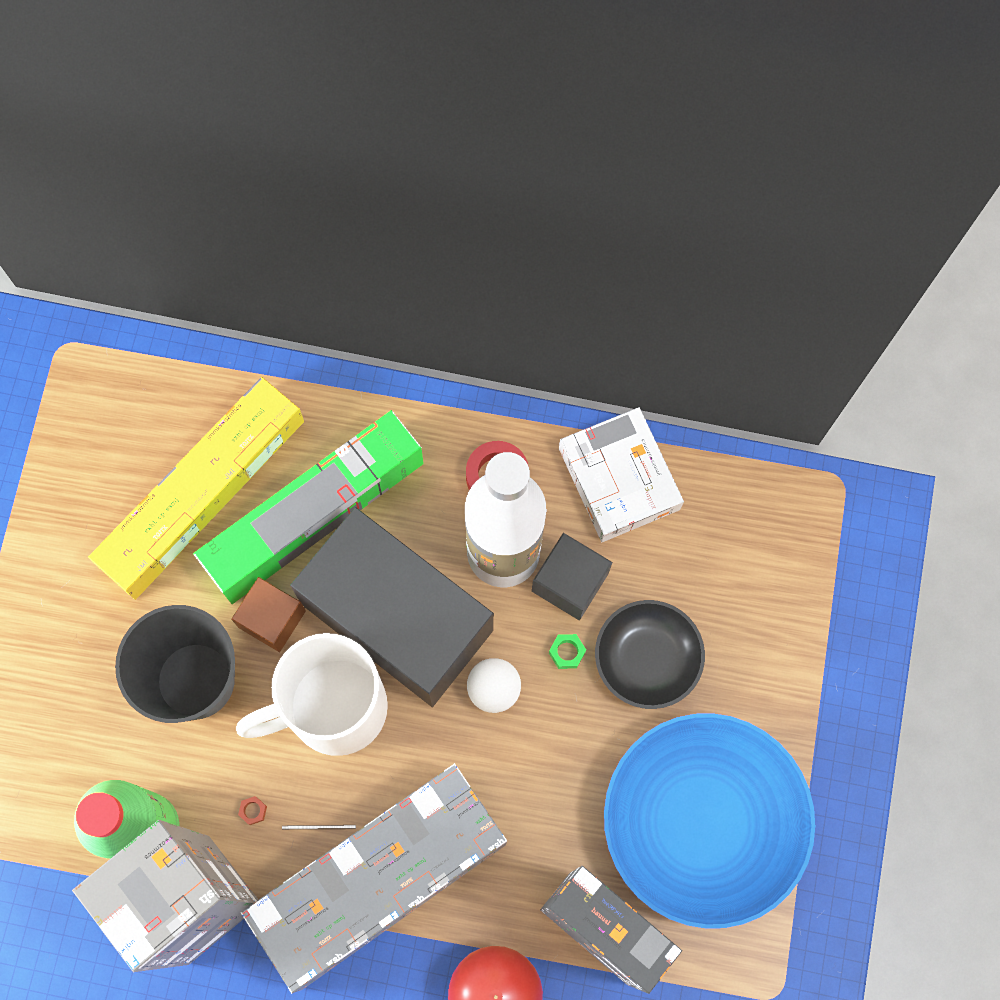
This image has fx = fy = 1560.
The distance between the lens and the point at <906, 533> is 1.29 m.
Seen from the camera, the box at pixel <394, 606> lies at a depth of 1.19 m.
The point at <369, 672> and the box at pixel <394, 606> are 0.08 m apart.
